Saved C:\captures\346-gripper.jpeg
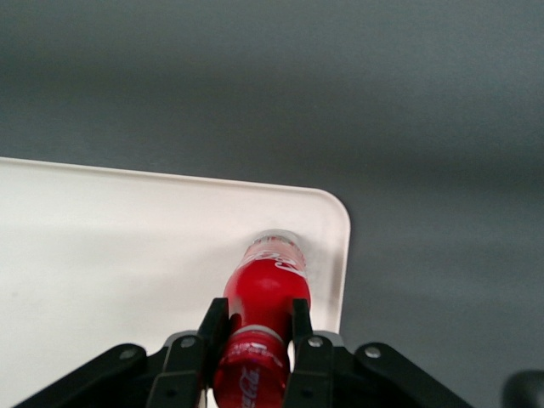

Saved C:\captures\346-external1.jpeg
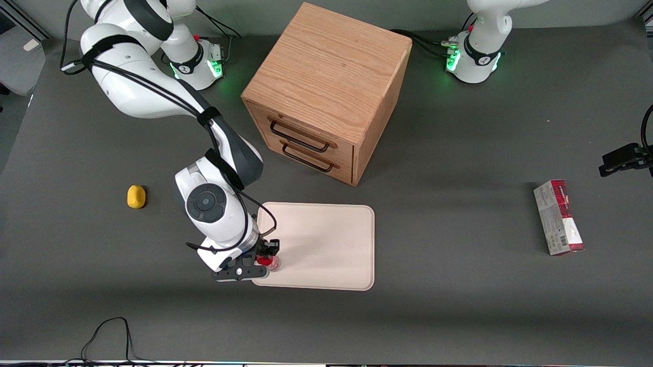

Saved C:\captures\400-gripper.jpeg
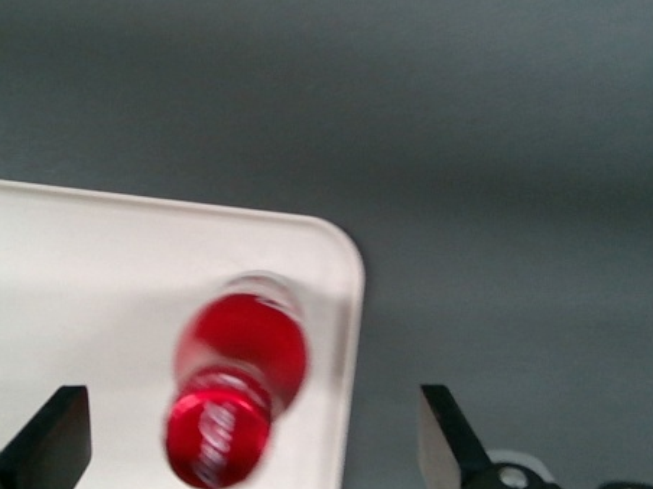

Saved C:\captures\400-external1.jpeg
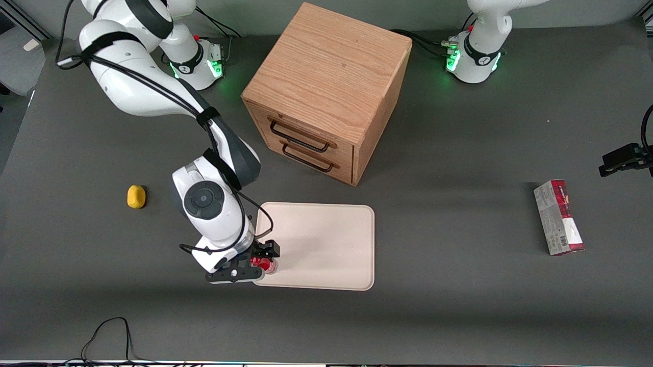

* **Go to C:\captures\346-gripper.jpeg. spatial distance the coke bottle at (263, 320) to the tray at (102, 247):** 23.0 centimeters
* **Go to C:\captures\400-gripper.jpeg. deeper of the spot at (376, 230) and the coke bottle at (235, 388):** the spot at (376, 230)
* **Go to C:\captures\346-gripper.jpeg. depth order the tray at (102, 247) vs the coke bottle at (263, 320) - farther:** the tray
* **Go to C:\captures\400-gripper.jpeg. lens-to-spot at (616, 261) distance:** 34.6 centimeters
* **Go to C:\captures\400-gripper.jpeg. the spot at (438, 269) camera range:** 33.5 centimeters
